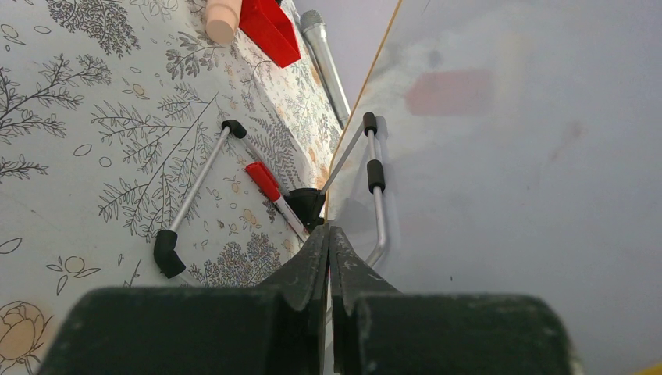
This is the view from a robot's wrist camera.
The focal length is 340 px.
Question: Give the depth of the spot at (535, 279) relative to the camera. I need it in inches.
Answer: Approximately 3.5 inches.

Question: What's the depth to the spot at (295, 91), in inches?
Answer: Approximately 19.4 inches.

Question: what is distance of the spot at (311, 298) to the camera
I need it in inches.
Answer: Approximately 2.7 inches.

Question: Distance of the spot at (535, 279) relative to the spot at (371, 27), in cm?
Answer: Approximately 72.5 centimetres.

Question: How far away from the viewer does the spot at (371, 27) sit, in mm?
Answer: Approximately 710 millimetres.

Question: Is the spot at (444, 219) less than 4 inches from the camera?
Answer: Nope.

